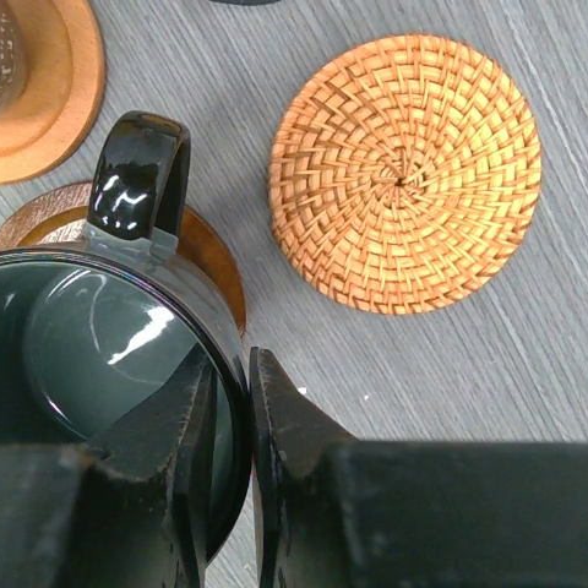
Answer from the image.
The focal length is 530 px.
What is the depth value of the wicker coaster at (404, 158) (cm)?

approx. 20.4 centimeters

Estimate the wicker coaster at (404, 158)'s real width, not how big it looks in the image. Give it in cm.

approx. 10.6 centimeters

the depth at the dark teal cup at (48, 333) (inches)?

approx. 6.4 inches

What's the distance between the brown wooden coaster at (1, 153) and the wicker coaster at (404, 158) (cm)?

approx. 15.4 centimeters

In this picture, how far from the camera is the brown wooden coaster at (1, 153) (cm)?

approx. 20.1 centimeters

